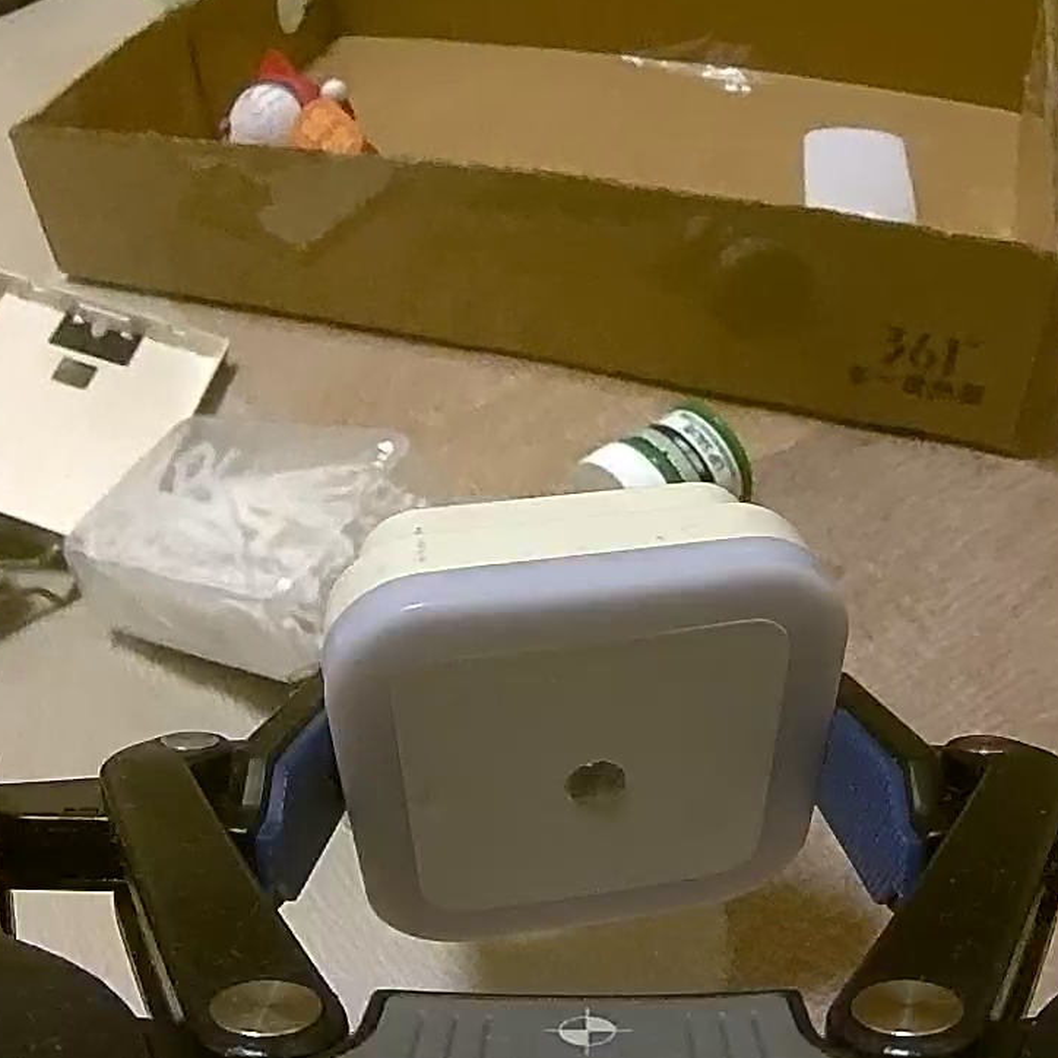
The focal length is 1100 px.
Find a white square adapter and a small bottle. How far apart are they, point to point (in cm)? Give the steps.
White square adapter: at (583, 702), depth ≈ 10.7 cm
Small bottle: at (689, 444), depth ≈ 25.4 cm
Difference in the image plane ≈ 3.3 cm
Depth difference = 25.4 - 10.7 = 14.7 cm
Distance = sqrt(difference in the image plane^2 + depth difference^2) = sqrt(3.3^2 + 14.7^2) = 15.1 cm
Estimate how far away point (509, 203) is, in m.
0.278
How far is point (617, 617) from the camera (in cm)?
10.3
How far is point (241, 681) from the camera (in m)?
0.241
